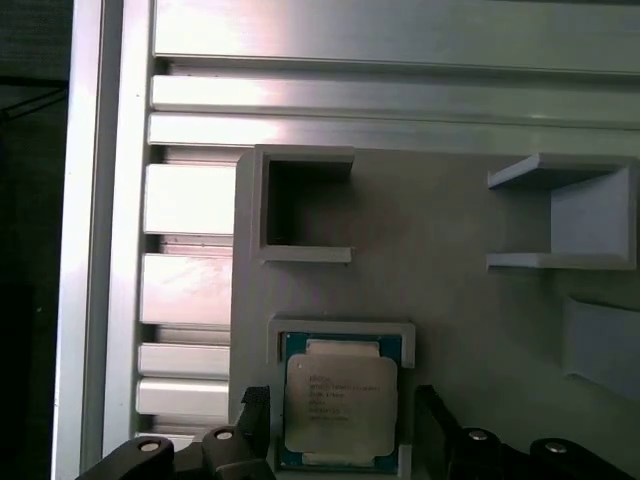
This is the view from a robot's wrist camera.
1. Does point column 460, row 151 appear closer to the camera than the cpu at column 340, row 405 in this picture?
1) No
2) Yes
1
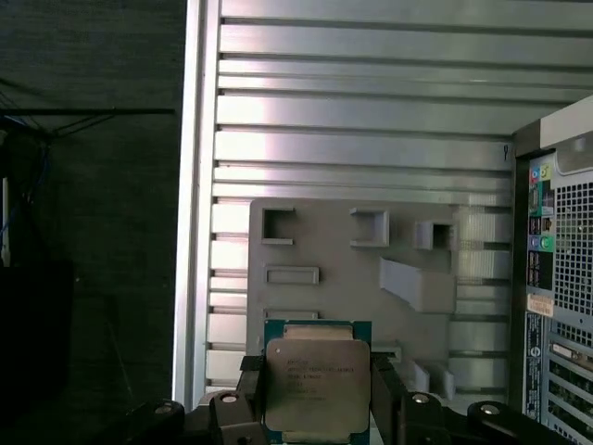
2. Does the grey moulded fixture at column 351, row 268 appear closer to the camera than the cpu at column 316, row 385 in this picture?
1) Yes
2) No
2
